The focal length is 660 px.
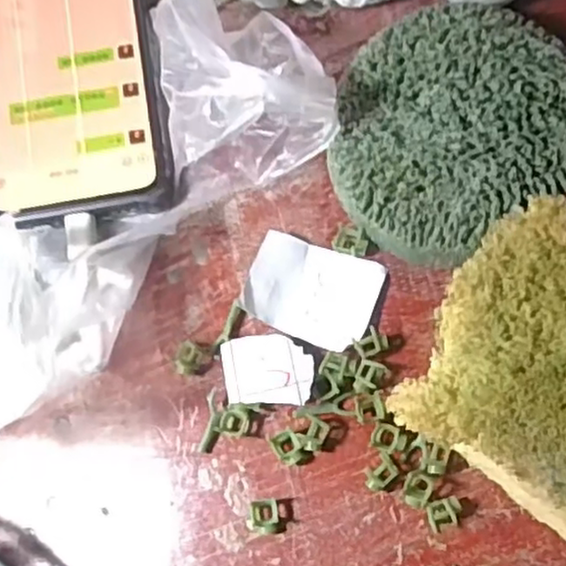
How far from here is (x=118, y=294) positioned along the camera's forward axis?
0.299 m

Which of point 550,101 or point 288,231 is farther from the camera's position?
point 288,231

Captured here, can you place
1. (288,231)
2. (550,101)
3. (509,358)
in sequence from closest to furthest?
(509,358) → (550,101) → (288,231)

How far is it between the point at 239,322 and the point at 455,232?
3.73 inches

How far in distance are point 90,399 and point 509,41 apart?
221mm

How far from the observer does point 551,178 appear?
0.251 metres

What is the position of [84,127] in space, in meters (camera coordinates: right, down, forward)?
(-0.079, -0.061, 0.321)

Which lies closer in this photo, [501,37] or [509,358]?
[509,358]

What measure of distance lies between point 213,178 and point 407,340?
0.363 feet

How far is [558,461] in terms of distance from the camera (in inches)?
7.63

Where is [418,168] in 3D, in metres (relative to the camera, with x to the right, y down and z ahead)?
(0.053, -0.043, 0.262)

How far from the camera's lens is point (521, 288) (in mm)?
224

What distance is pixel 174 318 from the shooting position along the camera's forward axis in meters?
0.293

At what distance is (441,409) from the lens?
0.217 m

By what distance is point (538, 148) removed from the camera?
25.4cm

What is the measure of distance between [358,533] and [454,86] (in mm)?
177

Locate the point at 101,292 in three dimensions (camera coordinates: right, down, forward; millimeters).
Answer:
(-72, 7, 299)

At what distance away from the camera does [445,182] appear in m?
0.258

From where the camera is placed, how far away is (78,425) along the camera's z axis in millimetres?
288

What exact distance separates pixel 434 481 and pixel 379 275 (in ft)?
0.286

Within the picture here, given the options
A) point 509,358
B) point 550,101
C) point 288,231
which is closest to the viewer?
point 509,358

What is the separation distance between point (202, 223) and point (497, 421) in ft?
0.518
